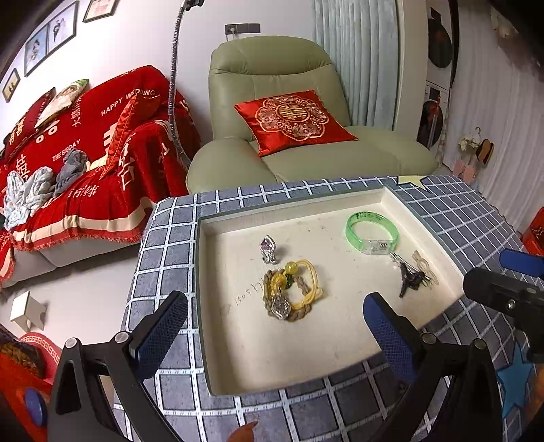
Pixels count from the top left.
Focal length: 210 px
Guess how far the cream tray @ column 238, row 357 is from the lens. 0.164 m.
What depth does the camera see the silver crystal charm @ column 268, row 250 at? 0.228 m.
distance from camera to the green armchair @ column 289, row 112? 0.775 m.
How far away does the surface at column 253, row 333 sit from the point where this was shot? 0.181 m.
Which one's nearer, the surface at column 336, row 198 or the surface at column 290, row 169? The surface at column 336, row 198.
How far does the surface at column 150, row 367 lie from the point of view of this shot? 0.061 m.
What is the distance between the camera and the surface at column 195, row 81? 1.104 m.
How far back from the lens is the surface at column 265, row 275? 0.216 m.
